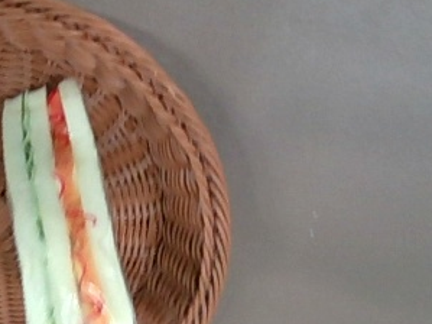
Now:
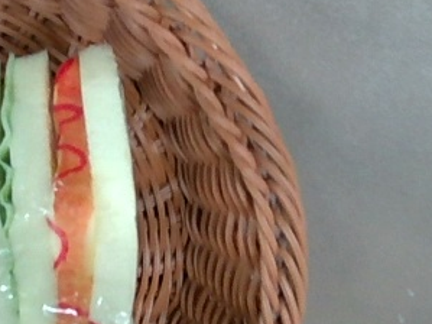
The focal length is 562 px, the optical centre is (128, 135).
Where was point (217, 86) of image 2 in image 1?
[159, 94]
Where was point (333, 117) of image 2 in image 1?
[244, 105]
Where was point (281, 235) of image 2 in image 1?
[208, 176]
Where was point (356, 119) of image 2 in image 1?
[258, 104]
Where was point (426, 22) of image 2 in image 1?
[291, 40]
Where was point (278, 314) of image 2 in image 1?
[215, 227]
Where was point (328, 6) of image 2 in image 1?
[230, 37]
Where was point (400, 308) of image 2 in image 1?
[309, 226]
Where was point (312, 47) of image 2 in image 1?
[224, 63]
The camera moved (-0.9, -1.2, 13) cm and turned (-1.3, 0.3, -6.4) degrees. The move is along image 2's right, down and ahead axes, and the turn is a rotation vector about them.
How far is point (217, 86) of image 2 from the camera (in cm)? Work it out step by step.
In image 1: (159, 94)
Lens distortion: small
Without the rotation = (159, 94) rotated by (1.3, -0.3, 6.4) degrees = (161, 85)
Shift in x = 161 − 217 = -56 px
Pixels from centre = 161 − 128 = 33 px
Depth = (focal length × move right − pixels from centre × move ahead) / shift = (562 × (-0.9) − 33 × 13) / (-56) = (-505.8 − 429) / (-56) = -934.8 / (-56) = 16.7 cm
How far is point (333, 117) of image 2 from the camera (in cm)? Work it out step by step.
In image 1: (244, 105)
Lens distortion: small
Without the rotation = (244, 105) rotated by (1.3, -0.3, 6.4) degrees = (244, 105)
Shift in x = 244 − 333 = -89 px
Pixels from centre = 244 − 128 = 116 px
Depth = (focal length × move right − pixels from centre × move ahead) / shift = (562 × (-0.9) − 116 × 13) / (-89) = (-505.8 − 1508) / (-89) = -2013.8 / (-89) = 22.6 cm
